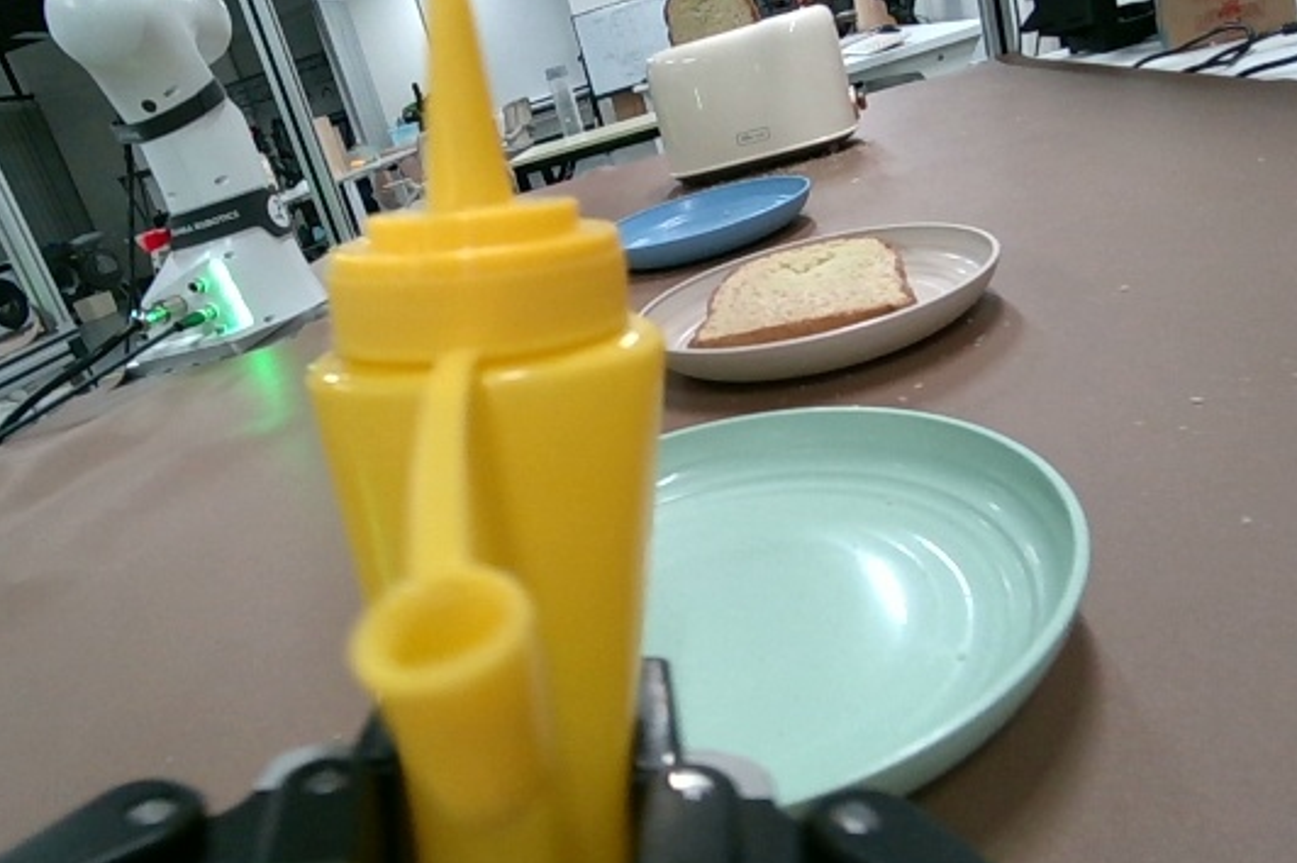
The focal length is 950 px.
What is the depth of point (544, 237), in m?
0.104
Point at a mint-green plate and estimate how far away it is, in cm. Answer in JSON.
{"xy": [869, 574], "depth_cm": 27.8}
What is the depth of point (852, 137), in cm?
118.2
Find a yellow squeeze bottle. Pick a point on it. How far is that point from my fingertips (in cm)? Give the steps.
Where the fingertips would meet: pixel (539, 713), depth: about 16.4 cm
Yellow squeeze bottle: pixel (483, 323), depth: about 9.9 cm
Forward = object depth - fingertip depth = 9.9 - 16.4 = -6.5 cm
Right of the fingertips: about -0.2 cm
Down from the fingertips: about -6.5 cm
Total distance = sqrt(forward^2 + right^2 + down^2) = sqrt((-6.5)^2 + (-0.2)^2 + (-6.5)^2) = 9.2 cm
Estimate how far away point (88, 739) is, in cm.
32.5
